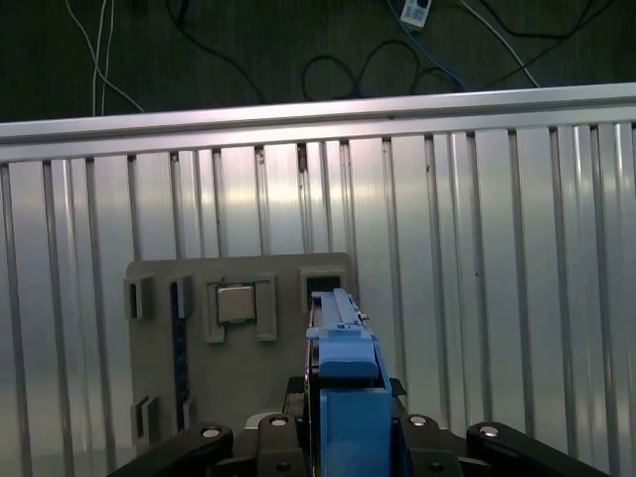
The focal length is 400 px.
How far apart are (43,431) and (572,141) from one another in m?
0.574

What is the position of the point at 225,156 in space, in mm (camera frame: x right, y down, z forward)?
(-85, -81, 369)

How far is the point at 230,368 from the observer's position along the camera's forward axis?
1.191 feet

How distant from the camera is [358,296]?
37.1 centimetres

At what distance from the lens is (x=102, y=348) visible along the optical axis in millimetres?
371

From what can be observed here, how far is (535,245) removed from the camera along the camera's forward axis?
372 millimetres

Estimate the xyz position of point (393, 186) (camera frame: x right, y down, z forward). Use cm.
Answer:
(7.3, -5.4, 37.4)

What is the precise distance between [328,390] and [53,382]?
14.30 inches

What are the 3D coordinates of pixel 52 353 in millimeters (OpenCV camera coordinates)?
(-249, 104, 368)

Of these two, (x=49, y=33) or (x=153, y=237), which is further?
(x=49, y=33)

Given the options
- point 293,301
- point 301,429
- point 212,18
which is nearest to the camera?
point 301,429

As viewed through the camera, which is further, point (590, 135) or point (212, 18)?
point (212, 18)

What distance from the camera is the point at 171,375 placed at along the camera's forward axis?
0.363 meters

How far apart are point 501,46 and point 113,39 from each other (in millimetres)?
1204

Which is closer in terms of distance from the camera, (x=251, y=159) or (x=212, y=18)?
(x=251, y=159)

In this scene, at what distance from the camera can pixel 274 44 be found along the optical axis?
119.2cm

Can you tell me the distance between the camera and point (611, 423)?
0.377 metres

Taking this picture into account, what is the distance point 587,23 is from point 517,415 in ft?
4.579

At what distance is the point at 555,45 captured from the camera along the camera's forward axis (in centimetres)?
123.6

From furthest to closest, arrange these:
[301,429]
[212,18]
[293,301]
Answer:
[212,18] > [293,301] > [301,429]

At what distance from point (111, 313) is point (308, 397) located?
0.303 m

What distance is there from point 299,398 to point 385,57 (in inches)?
49.54

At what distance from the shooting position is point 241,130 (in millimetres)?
369
